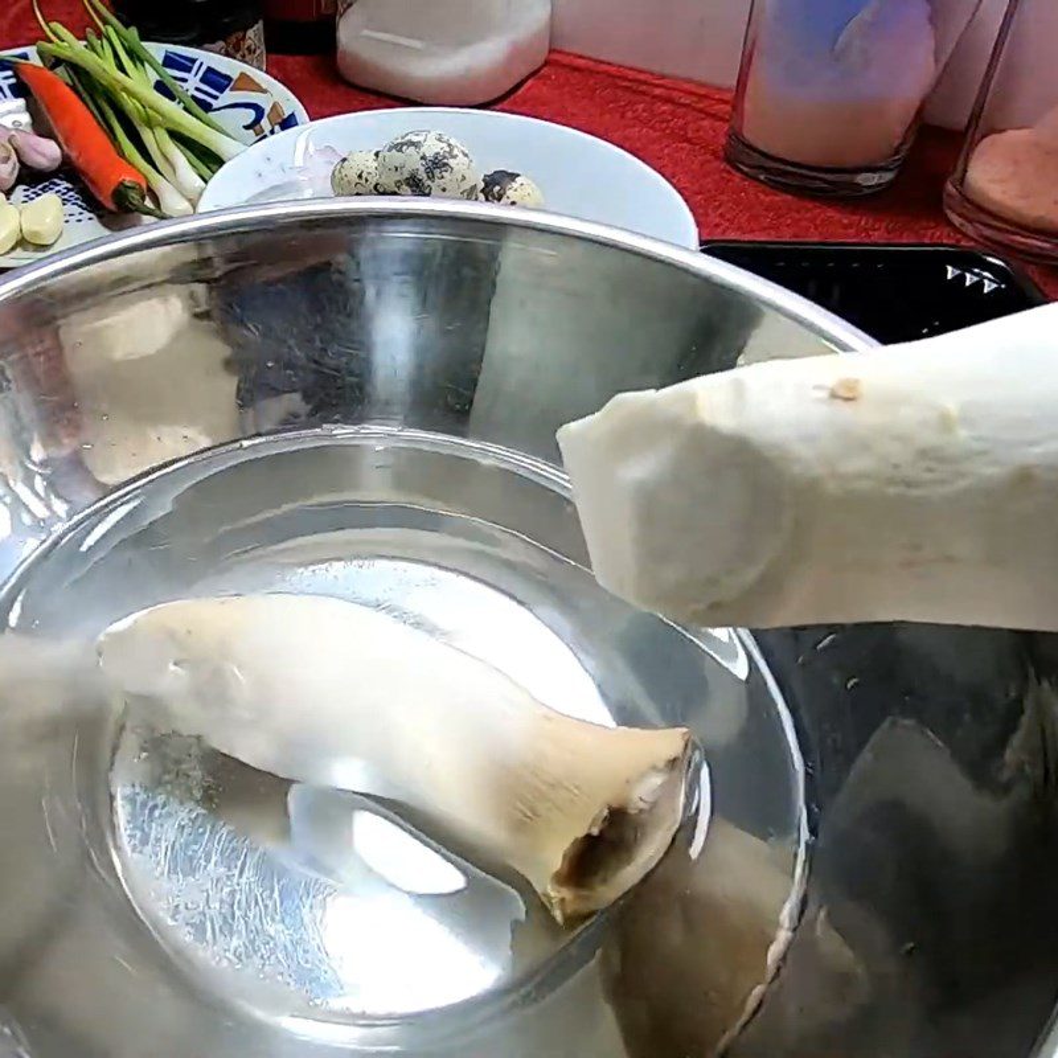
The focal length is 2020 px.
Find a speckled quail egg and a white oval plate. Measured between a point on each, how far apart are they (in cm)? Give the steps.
Speckled quail egg: at (427, 167), depth ~ 74.5 cm
White oval plate: at (492, 147), depth ~ 79.7 cm
Difference in the image plane ~ 2.9 cm
Depth difference = 79.7 - 74.5 = 5.2 cm
Total distance = sqrt(difference in the image plane**2 + depth difference**2) = sqrt(2.9**2 + 5.2**2) = 6.0 cm
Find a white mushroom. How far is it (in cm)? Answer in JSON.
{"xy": [411, 734], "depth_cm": 56.9}
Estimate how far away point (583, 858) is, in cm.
55.6
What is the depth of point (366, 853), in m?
0.574
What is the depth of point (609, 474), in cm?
48.5
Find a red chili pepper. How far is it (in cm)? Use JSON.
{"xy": [85, 142], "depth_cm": 81.8}
